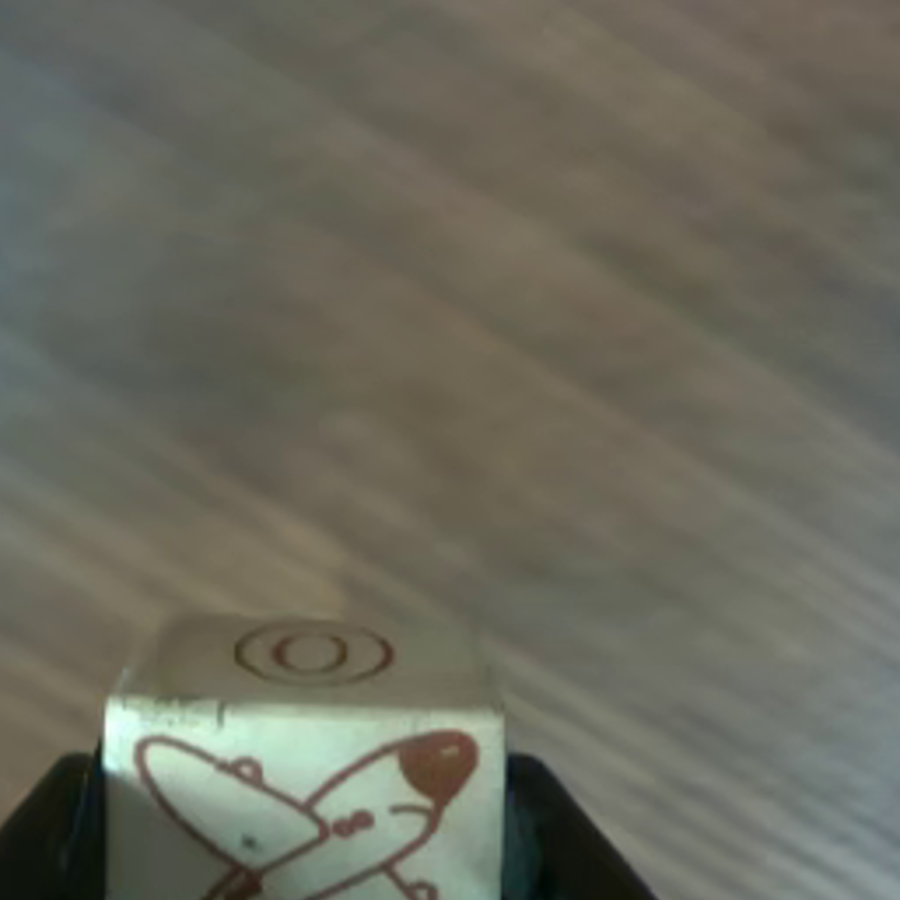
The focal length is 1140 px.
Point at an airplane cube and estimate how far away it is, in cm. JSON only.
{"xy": [306, 733], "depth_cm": 8.2}
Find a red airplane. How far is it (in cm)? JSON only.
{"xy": [313, 852], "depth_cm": 8.3}
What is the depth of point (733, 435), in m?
0.13
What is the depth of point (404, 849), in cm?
8.2
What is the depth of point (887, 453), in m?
0.12
